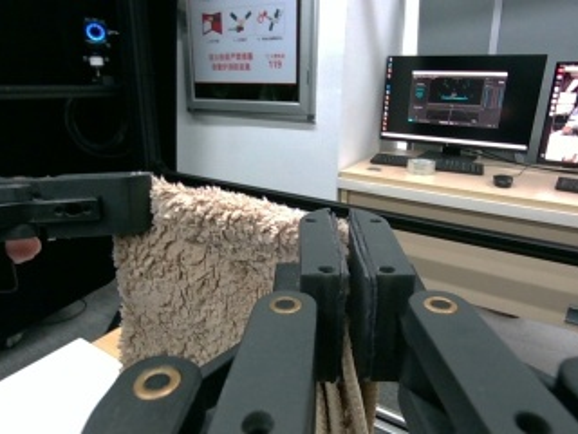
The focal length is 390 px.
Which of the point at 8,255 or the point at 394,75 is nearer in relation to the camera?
the point at 8,255

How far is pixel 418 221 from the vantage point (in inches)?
40.89

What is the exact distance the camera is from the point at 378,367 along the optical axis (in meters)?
0.08

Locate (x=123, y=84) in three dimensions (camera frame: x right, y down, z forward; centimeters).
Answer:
(-61.1, -49.4, 148.0)

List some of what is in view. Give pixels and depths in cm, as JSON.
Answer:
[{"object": "long desk", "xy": [510, 194], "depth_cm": 121.7}, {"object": "poster", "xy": [248, 42], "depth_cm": 149.3}]

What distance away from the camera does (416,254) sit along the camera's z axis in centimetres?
144.2

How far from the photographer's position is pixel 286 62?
56.41 inches

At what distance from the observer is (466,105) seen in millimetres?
1538

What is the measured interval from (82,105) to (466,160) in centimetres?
151.3

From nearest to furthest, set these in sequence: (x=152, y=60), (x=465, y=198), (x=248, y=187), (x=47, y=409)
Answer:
(x=47, y=409) < (x=465, y=198) < (x=248, y=187) < (x=152, y=60)

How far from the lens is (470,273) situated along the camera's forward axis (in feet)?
4.44

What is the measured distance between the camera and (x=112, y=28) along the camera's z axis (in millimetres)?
1459

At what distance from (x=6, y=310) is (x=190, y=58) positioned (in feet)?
3.98

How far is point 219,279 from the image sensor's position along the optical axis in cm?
16.5

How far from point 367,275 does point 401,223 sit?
3.367ft

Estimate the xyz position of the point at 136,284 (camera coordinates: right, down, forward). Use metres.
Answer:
(-0.068, 0.030, 0.178)

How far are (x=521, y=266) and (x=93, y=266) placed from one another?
1.72 metres

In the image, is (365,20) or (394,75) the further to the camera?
(394,75)
